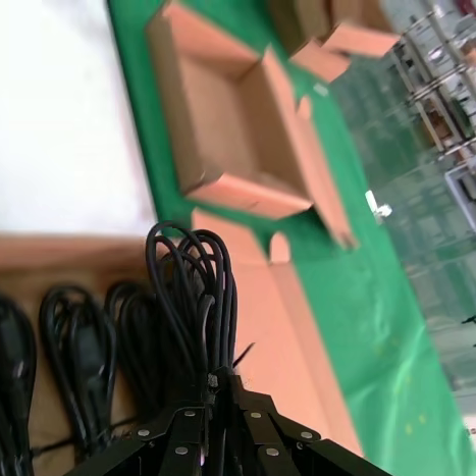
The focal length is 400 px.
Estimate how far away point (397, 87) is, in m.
3.56
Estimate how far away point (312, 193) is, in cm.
53.1
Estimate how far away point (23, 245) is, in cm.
23.8
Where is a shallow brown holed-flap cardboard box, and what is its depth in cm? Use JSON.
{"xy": [235, 160], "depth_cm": 50.7}
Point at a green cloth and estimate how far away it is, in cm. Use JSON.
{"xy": [371, 323], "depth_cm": 60.0}
